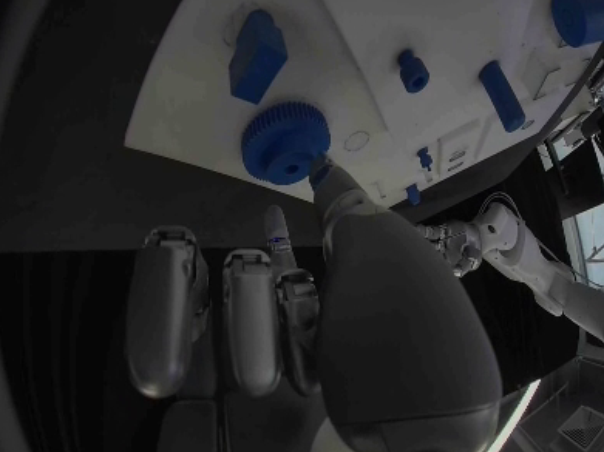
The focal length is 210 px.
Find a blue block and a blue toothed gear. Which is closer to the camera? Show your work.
Blue block: pixel (258, 57), depth ≈ 5.5 cm
Blue toothed gear: pixel (280, 145), depth ≈ 11.8 cm
Depths: 5.5 < 11.8
Answer: blue block
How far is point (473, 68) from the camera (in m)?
0.097
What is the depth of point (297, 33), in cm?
7.4
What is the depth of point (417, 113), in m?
0.131
